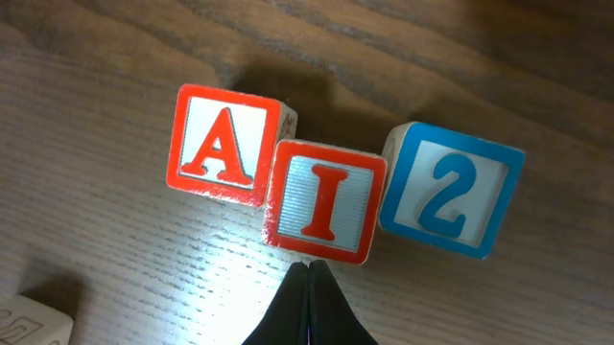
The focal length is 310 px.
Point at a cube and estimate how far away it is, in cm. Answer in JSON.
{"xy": [455, 171], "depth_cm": 7.9}
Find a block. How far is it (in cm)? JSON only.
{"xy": [231, 126], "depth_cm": 8.5}
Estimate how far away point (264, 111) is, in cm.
8.3
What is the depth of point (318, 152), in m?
0.08
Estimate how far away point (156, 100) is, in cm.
11.9
